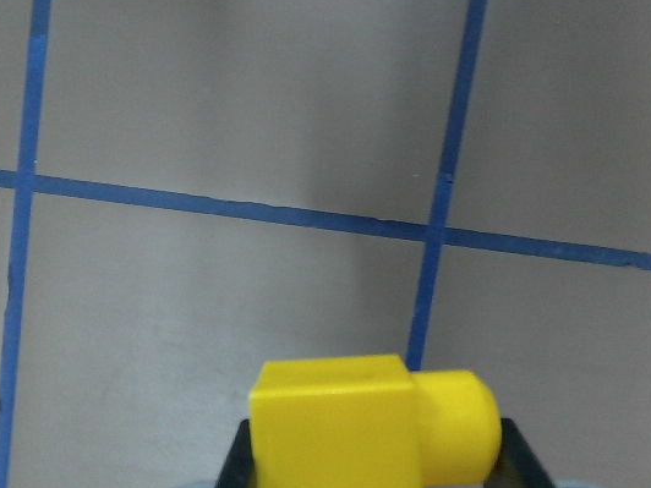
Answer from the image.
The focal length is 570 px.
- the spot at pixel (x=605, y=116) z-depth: 0.323 meters
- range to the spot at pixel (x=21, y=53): 0.325 meters
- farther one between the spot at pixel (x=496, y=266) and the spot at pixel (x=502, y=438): the spot at pixel (x=496, y=266)
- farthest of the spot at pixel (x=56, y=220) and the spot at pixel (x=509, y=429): the spot at pixel (x=56, y=220)
